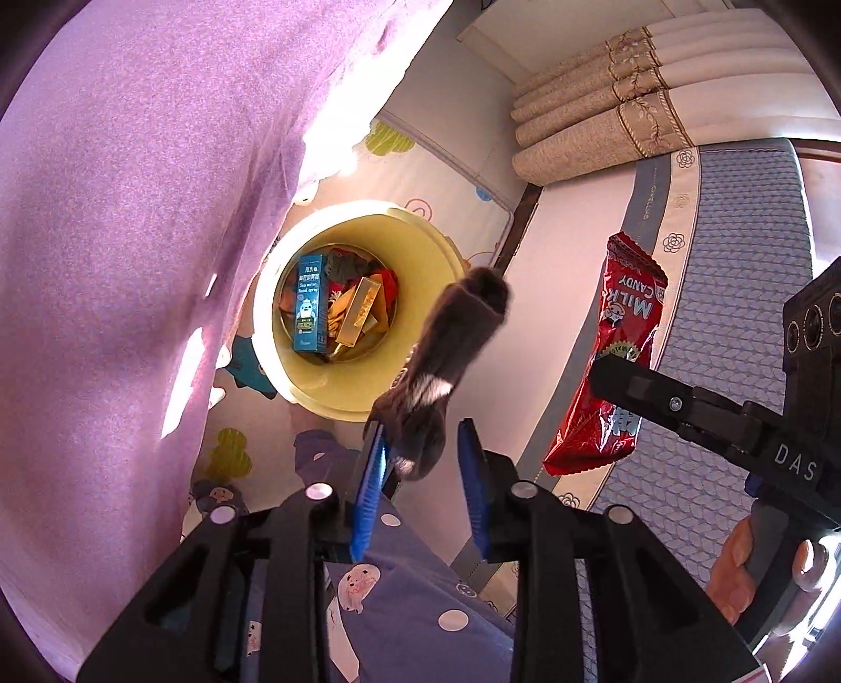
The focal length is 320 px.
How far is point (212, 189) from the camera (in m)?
0.116
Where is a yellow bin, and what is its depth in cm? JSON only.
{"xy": [421, 252], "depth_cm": 47.8}
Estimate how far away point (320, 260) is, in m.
0.552
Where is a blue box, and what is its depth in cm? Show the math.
Location: (309, 302)
Opposite edges: (294, 302), (328, 304)
Size in pixels = sqrt((328 - 294)^2 + (304 - 302)^2) = 34 px
Physical size: about 6.1 cm
Distance from the camera = focal length * physical size / size in pixels = 320 * 6.1 / 34 = 57.4 cm
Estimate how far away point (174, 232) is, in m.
0.110
